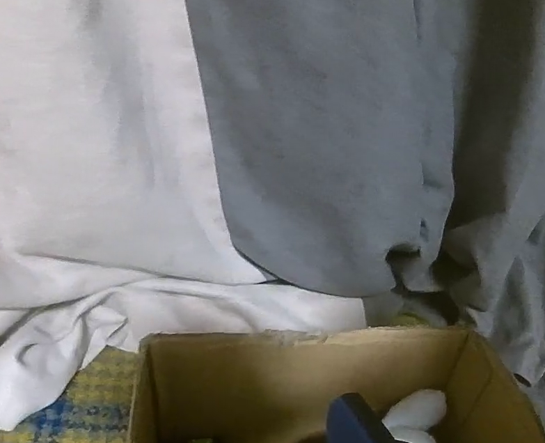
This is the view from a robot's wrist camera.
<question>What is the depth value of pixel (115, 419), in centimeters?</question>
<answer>approximately 34.7 cm</answer>
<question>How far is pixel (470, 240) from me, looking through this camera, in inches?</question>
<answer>approximately 14.9 in</answer>
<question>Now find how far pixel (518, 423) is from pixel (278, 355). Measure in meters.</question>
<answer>approximately 0.167 m</answer>
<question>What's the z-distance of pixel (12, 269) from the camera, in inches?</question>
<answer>approximately 12.8 in</answer>
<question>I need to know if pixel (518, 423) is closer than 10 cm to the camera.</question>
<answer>no</answer>
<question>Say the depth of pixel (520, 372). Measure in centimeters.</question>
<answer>approximately 40.0 cm</answer>
